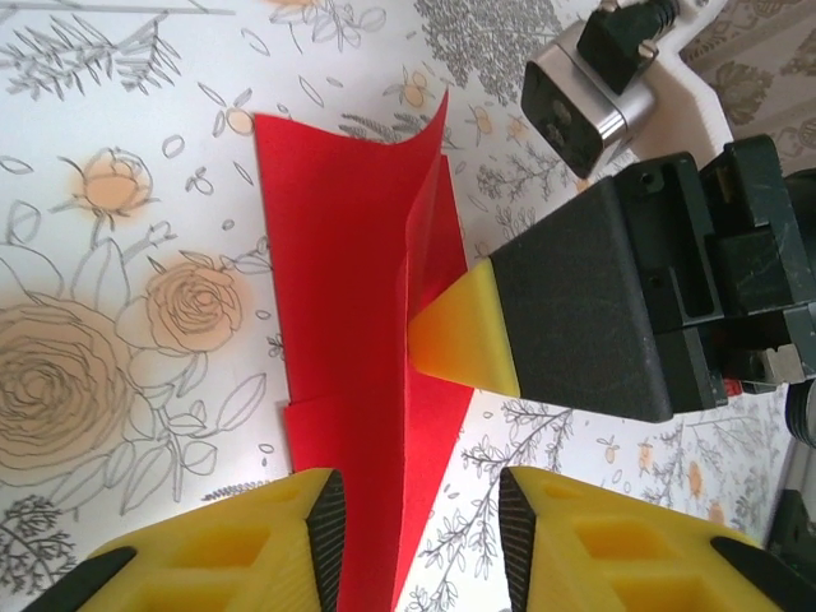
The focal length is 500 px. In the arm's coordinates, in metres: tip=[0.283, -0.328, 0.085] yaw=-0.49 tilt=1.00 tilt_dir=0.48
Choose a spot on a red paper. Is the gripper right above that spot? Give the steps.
Red paper: pixel (361, 213)
Spot straight below the gripper: (264, 484)
Offset right in the image ≈ 0.025 m
Offset up in the image ≈ 0.093 m
Image right, in the arm's axes = (cos(yaw), sin(yaw)) = (cos(-0.49), sin(-0.49)) = (0.882, -0.471)
Image up, in the arm's axes = (-sin(yaw), cos(yaw)) = (0.471, 0.882)
Move = offset right * image right + offset up * image up = 0.025 * (0.882, -0.471) + 0.093 * (0.471, 0.882) = (0.066, 0.070) m
Target = tip + move = (0.283, -0.328) + (0.066, 0.070) = (0.349, -0.258) m
Length of the move = sqrt(0.066^2 + 0.070^2) = 0.096 m
Lined up (within 0.02 m)? 0.096 >= 0.02, so no
